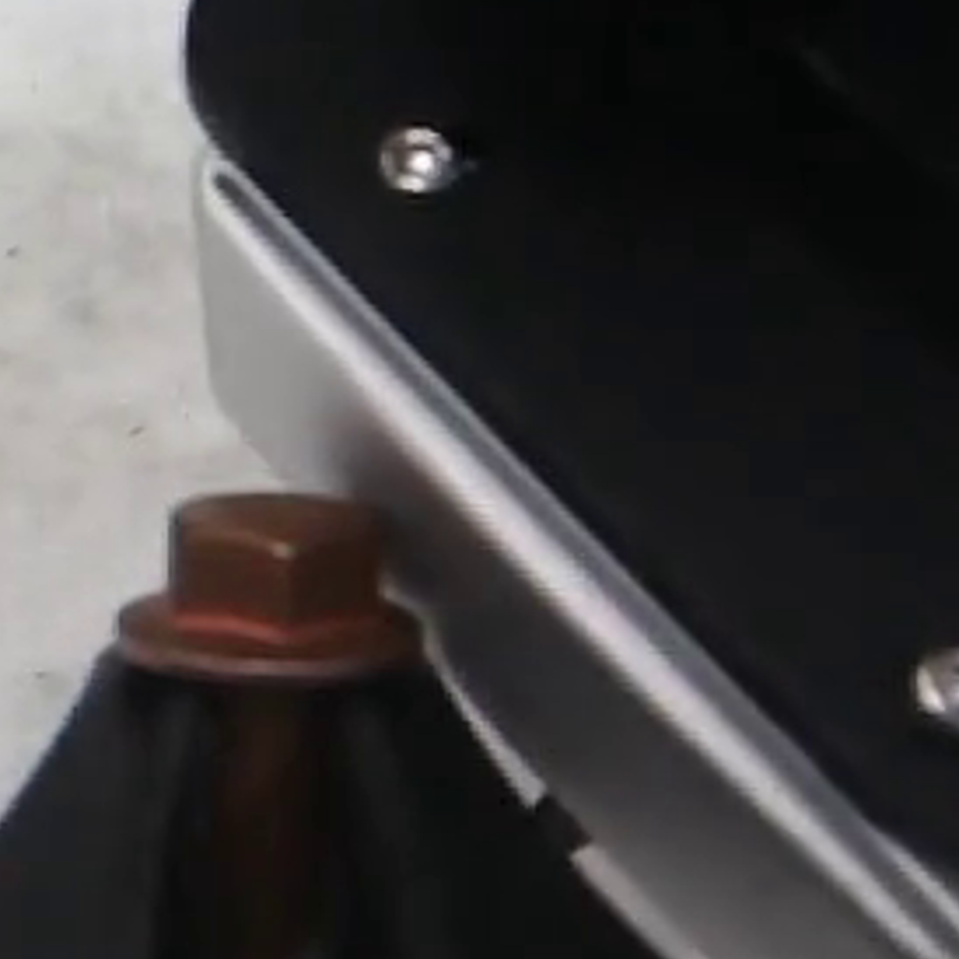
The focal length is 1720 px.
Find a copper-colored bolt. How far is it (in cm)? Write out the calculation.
Pixel: (264, 600)
Edges: (266, 682), (273, 490)
Apparent span = sqrt((273 - 266)**2 + (682 - 490)**2) = 192 px
Physical span ~ 1.3 cm
Distance from the camera = focal length * physical span / apparent span = 1720 * 1.3 / 192 = 11.6 cm
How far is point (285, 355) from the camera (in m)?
0.110
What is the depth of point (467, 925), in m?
0.081
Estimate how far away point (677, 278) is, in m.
0.105
